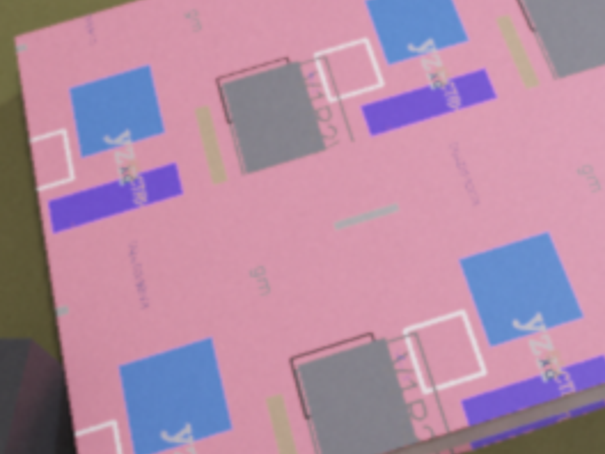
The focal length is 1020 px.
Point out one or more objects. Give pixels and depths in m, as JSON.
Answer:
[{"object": "book", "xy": [468, 186], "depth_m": 0.227}]

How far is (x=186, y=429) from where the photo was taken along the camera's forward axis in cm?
21.3

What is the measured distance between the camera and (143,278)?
231 millimetres

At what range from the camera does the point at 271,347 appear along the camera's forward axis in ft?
0.714

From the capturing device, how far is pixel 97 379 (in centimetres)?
22.2

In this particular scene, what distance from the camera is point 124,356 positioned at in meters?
0.223

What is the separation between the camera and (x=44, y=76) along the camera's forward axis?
0.863 feet
